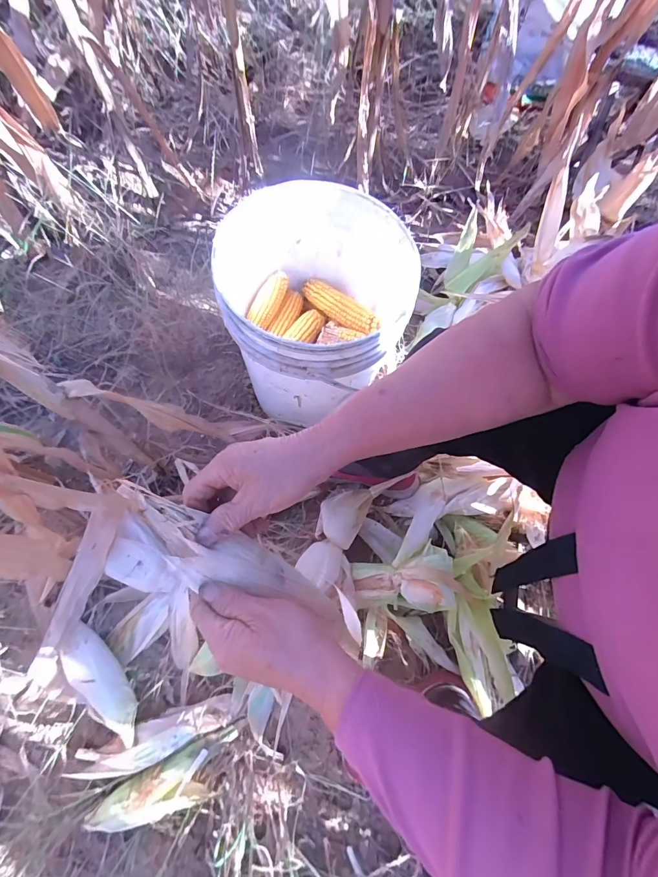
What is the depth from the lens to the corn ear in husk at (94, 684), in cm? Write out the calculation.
Edges: (63, 643), (134, 738)
Physical span across the line of sight ≈ 20.2 cm
Span in the image = √((134 - 63)² + (738 - 643)²) = 119 px
Focal length ≈ 380 px
Depth = focal length × physical span / span in the image = 380 × 20.2 / 119 = 64.5 cm
